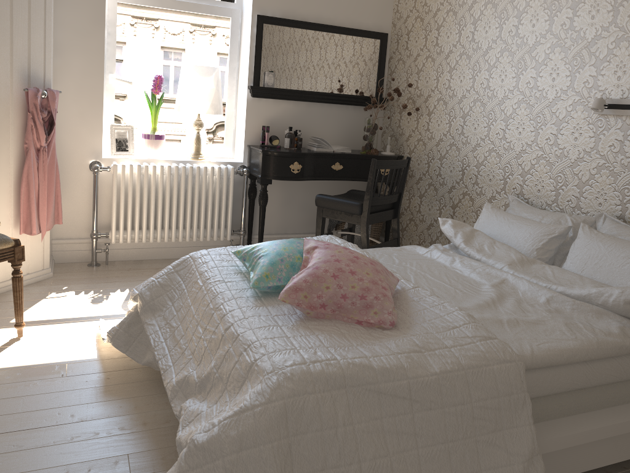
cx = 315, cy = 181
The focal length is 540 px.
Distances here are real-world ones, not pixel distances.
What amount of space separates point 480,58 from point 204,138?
2.02 m

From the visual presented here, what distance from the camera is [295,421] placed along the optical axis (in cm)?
122

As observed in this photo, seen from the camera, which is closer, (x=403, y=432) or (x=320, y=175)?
(x=403, y=432)

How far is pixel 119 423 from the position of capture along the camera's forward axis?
1.87m

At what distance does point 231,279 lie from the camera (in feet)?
6.33

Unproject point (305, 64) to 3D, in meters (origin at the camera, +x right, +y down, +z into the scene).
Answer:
(-0.07, -0.86, 3.99)

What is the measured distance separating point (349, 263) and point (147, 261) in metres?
2.39

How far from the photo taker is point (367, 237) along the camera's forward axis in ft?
10.6

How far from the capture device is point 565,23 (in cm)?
271

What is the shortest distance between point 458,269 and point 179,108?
224 cm

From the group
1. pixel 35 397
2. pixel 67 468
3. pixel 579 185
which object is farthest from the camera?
pixel 579 185

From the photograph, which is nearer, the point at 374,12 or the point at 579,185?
the point at 579,185

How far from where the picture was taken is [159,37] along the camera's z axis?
380 cm

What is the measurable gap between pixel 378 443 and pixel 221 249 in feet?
3.89

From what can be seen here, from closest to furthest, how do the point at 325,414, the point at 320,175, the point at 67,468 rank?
the point at 325,414, the point at 67,468, the point at 320,175

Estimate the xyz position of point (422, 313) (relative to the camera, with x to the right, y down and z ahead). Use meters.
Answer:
(0.33, 0.41, 1.68)

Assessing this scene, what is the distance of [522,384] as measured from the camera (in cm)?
143

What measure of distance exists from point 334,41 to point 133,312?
2583 mm

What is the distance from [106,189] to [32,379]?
1662mm

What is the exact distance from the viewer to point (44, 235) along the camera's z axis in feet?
10.2

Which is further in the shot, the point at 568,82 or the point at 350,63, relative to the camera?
the point at 350,63

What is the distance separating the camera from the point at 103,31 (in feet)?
11.3

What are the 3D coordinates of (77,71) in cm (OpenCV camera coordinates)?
(-149, -69, 341)
